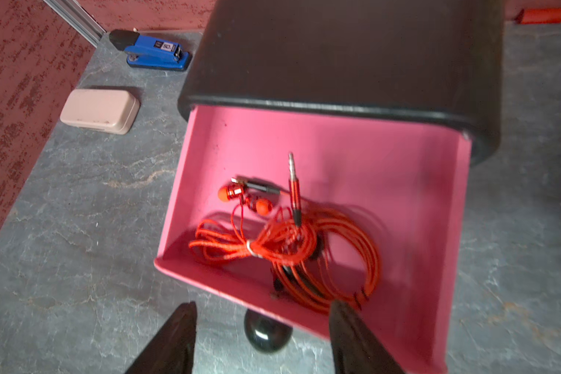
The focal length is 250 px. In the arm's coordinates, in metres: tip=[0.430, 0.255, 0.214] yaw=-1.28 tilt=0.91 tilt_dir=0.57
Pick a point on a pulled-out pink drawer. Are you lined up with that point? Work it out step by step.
Pulled-out pink drawer: pixel (387, 169)
Spot straight below the gripper: (287, 309)
Offset right in the picture ≈ 0.064 m
Offset up in the picture ≈ 0.076 m
Picture right, in the arm's axes = (cos(yaw), sin(yaw)) = (cos(-1.28), sin(-1.28)) = (0.287, -0.958)
Picture up, in the arm's axes = (-sin(yaw), cos(yaw)) = (0.958, 0.287)
Move = offset right × picture right + offset up × picture up = 0.064 × (0.287, -0.958) + 0.076 × (0.958, 0.287) = (0.091, -0.040) m
Goal = tip + move = (0.430, 0.255) + (0.091, -0.040) = (0.521, 0.215) m
Distance to move = √(0.091² + (-0.040)²) = 0.099 m
Lined up (within 0.02 m)? 0.099 ≥ 0.02, so no
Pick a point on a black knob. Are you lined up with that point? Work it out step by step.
Black knob: pixel (267, 333)
Spot straight below the gripper: (287, 309)
Offset right in the picture ≈ -0.015 m
Offset up in the picture ≈ -0.013 m
Picture right, in the arm's axes = (cos(yaw), sin(yaw)) = (cos(-1.28), sin(-1.28)) = (0.287, -0.958)
Picture up, in the arm's axes = (-sin(yaw), cos(yaw)) = (0.958, 0.287)
Move = offset right × picture right + offset up × picture up = -0.015 × (0.287, -0.958) + (-0.013) × (0.958, 0.287) = (-0.017, 0.011) m
Goal = tip + move = (0.430, 0.255) + (-0.017, 0.011) = (0.413, 0.266) m
Distance to move = √((-0.017)² + 0.011²) = 0.02025 m
Lined up (within 0.02 m)? 0.02025 ≥ 0.02, so no
